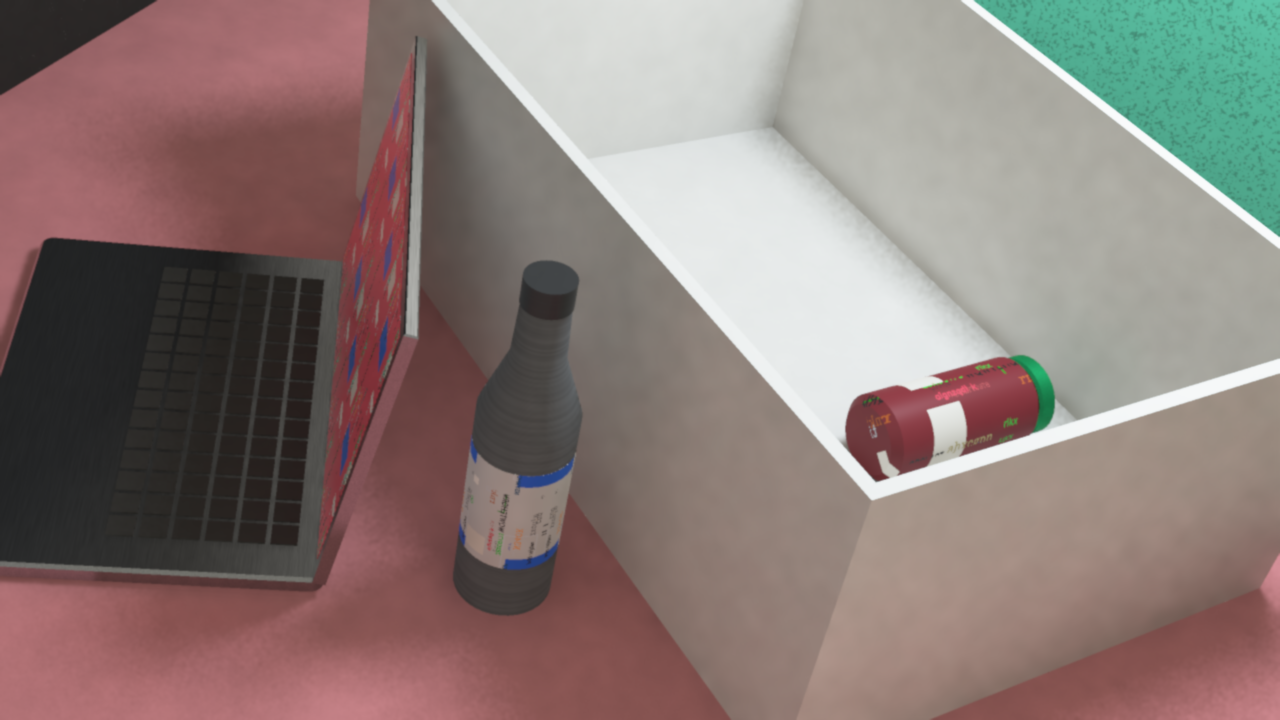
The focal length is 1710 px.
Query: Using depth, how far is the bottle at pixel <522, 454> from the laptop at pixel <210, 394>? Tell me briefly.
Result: They're about 27.6cm apart.
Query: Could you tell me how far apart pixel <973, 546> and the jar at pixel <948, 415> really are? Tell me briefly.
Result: 25.1cm
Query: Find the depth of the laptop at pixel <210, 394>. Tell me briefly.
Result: It's about 111.1cm away.
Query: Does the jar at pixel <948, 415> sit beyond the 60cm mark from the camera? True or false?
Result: True
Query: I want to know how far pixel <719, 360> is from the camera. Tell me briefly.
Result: Its depth is about 91.6cm.
